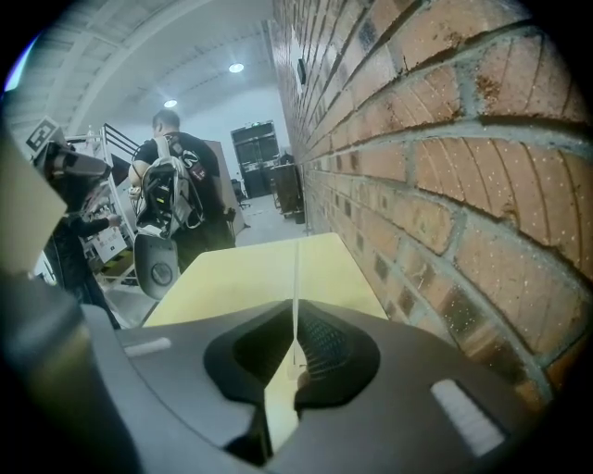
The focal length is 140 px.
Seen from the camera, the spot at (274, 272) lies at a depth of 39.3cm.
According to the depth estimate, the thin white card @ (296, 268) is 39.7cm from the camera.
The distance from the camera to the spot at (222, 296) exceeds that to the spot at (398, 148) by 20.0cm.
